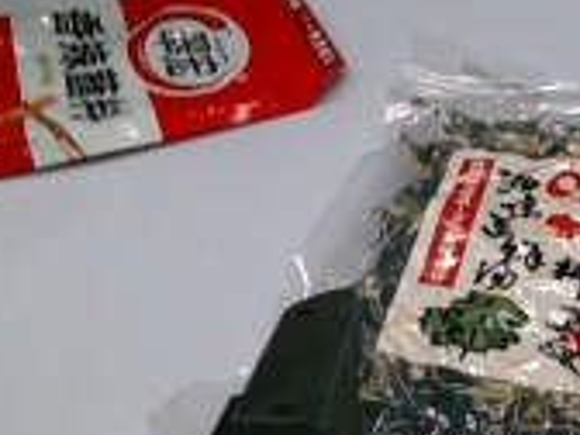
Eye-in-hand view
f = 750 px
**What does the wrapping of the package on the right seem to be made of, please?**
Clear plastic

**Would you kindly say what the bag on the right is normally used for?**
It is normally used to hold and store dried food.

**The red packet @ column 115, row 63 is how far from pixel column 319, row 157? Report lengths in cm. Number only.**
13.9

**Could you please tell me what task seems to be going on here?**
The gripper seems to be reaching for or handling a packaged item on a white surface.

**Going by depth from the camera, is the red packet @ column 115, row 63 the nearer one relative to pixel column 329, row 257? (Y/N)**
N

